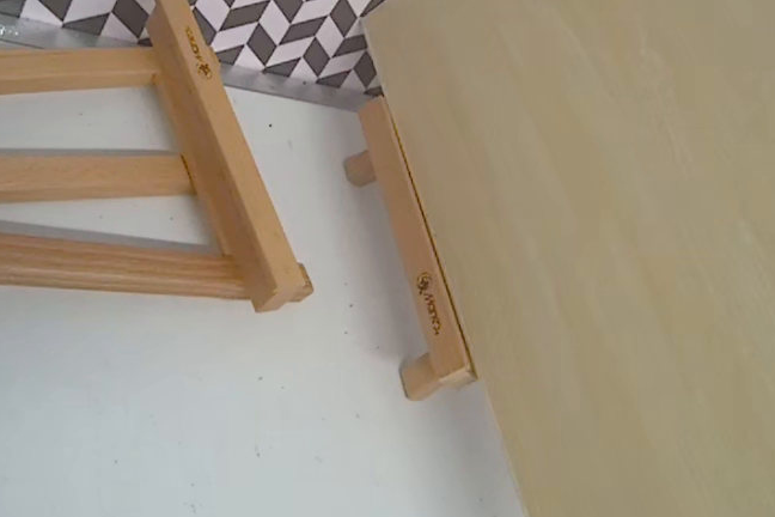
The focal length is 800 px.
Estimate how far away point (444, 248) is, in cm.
52.0
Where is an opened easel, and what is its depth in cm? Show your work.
Pixel: (421, 261)
Edge pixels: (367, 99), (441, 388)
Size in pixels = √((441 - 367)² + (388 - 99)²) = 298 px
Physical size ≈ 20.9 cm
Depth = focal length · physical size / size in pixels = 800 · 20.9 / 298 = 56.1 cm
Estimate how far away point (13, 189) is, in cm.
41.6
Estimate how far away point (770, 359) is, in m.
0.380
